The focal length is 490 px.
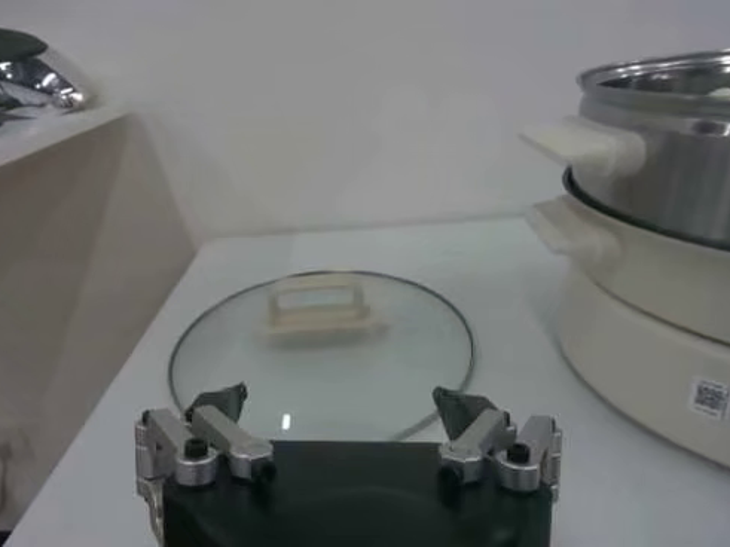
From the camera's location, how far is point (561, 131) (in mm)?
325

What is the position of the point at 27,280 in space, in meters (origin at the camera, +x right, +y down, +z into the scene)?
(-0.551, 0.011, 0.749)

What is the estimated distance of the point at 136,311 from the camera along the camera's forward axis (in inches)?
30.65

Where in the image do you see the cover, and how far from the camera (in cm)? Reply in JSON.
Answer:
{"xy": [323, 350], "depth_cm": 45.2}

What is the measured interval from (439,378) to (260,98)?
43.5cm

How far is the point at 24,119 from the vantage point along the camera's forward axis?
1.734ft

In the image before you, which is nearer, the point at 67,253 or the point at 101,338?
the point at 67,253

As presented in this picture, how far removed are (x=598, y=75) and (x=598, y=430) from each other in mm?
267

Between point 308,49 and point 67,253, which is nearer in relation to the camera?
point 308,49

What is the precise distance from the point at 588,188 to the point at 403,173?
359 mm

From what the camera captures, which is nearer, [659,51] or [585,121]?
[585,121]

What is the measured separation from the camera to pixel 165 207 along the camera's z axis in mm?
700

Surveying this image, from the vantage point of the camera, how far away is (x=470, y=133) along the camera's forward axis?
660 millimetres

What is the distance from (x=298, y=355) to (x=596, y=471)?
0.816 feet

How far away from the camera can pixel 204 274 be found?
0.608m

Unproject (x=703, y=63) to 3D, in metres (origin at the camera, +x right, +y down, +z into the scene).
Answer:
(0.274, -0.171, 0.418)

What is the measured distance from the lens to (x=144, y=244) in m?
0.726

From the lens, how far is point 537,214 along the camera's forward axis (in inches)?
14.85
